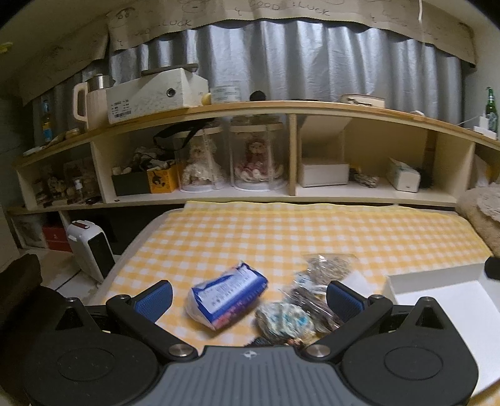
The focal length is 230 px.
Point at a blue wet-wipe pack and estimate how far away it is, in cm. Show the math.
Pixel: (214, 302)
Edge pixels: (192, 318), (256, 270)
Apparent size = sqrt((256 - 192)**2 + (318 - 270)**2) = 80 px
True size ~ 13.1 cm
Depth = focal length * true size / apparent size = 230 * 13.1 / 80 = 37.7 cm
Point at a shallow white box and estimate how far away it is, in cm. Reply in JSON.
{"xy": [443, 285], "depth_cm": 36.0}
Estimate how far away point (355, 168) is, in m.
0.813
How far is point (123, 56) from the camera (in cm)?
74.7
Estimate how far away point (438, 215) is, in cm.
58.9
